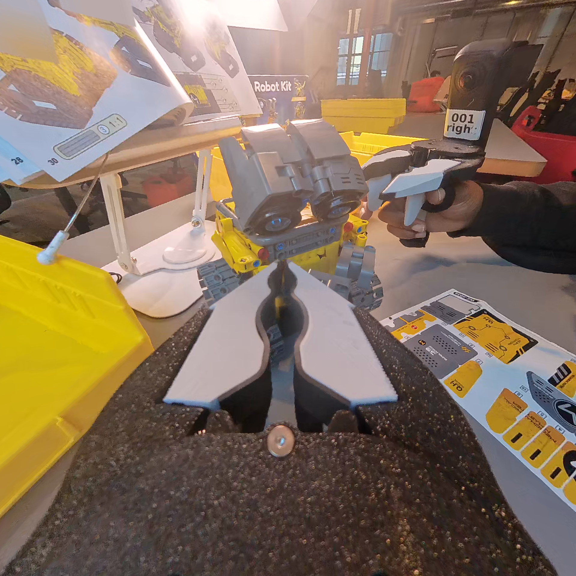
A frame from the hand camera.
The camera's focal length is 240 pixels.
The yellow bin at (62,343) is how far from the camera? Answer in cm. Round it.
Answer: Maybe 24 centimeters.
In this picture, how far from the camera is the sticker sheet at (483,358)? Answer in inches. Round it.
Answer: The depth is 9 inches.
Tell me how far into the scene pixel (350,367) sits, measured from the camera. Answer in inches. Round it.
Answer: 3 inches, roughly.
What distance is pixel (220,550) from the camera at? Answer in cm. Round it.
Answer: 4 centimeters.
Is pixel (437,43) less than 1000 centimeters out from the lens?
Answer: yes
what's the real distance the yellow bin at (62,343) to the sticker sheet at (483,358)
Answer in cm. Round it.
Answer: About 40 centimeters apart.
